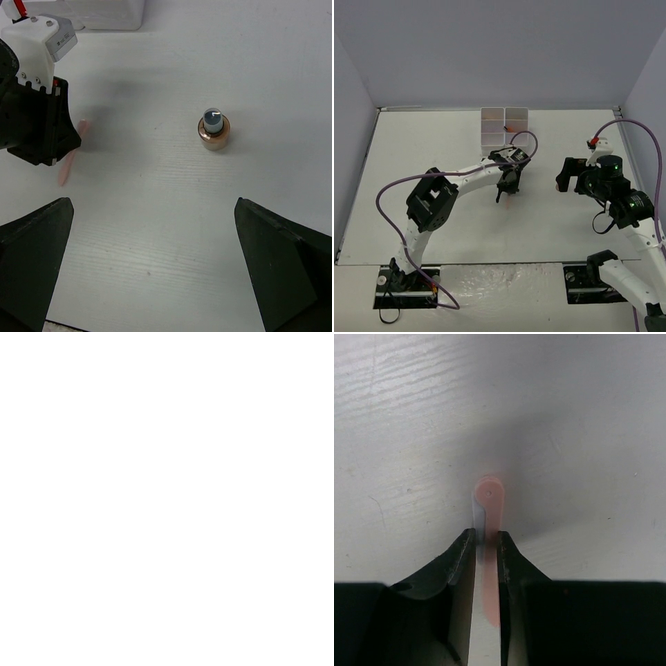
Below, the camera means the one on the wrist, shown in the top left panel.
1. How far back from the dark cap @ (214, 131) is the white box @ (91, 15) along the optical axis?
85 mm.
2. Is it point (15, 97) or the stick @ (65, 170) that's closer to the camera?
Point (15, 97).
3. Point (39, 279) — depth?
106 mm.
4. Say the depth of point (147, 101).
385 mm.
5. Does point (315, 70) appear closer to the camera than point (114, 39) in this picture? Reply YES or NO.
YES.
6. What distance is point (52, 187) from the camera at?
399 mm.
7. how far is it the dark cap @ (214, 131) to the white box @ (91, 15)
249 mm.
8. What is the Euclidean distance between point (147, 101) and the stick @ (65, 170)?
158 mm.
